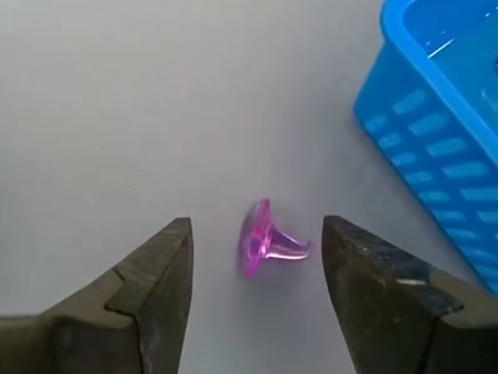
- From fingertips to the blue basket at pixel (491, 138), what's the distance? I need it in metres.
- Around 0.06 m, I'd say.
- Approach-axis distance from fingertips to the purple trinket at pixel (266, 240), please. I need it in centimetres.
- Looks like 2 cm.
